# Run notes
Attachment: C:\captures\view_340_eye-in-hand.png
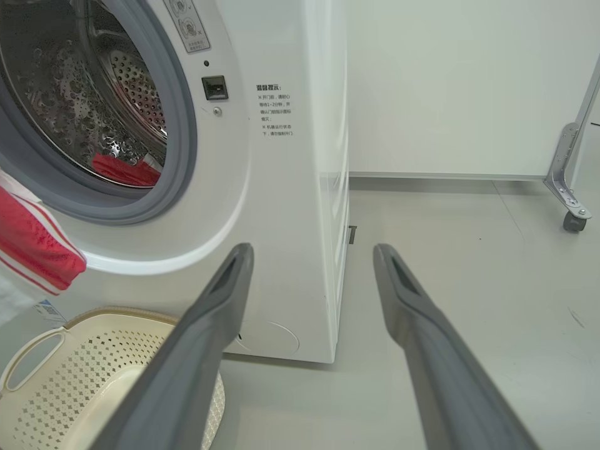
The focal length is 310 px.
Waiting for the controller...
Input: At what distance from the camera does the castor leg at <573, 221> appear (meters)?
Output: I'd estimate 0.717 metres.
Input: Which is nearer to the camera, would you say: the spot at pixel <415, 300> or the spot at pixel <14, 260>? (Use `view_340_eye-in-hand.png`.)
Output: Going with the spot at pixel <415, 300>.
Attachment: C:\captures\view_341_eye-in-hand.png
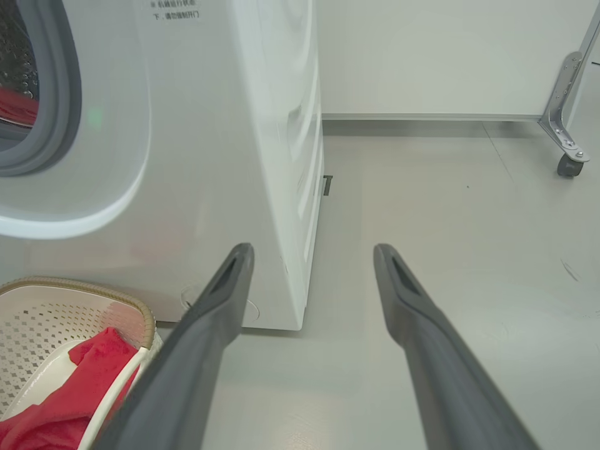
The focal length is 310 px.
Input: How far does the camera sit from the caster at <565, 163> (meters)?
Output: Close to 0.655 metres.
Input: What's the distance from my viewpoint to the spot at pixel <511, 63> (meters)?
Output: Around 0.656 metres.
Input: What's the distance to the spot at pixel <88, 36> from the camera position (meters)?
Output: Maybe 0.198 metres.
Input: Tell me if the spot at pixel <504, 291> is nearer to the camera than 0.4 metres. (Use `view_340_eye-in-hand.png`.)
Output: no
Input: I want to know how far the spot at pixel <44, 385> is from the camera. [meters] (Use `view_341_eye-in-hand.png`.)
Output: I'd estimate 0.424 metres.
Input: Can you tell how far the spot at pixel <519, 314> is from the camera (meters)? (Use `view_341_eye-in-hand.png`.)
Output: Roughly 0.450 metres.
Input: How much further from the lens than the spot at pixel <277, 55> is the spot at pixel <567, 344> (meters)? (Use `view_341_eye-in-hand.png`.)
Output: Roughly 0.154 metres farther from the camera.
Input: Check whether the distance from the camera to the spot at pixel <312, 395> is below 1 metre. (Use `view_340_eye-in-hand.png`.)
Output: yes
